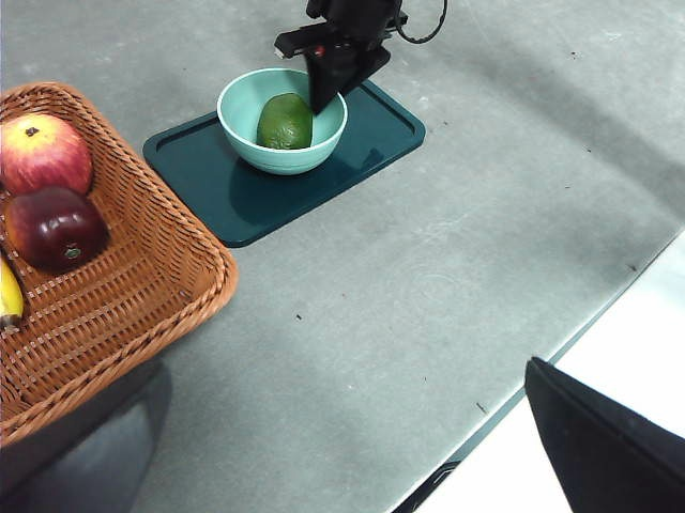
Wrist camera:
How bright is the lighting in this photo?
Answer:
Bright, with a blown-out white area at lower right
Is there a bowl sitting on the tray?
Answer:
Yes, a bowl is sitting on the tray.
What's the depth to the avocado @ (286, 121) (metres)? Digits only.
Answer:
0.461
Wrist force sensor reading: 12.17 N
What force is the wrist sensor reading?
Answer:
The wrist force sensor reads 12.17 N.
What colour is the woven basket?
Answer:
Orange-brown
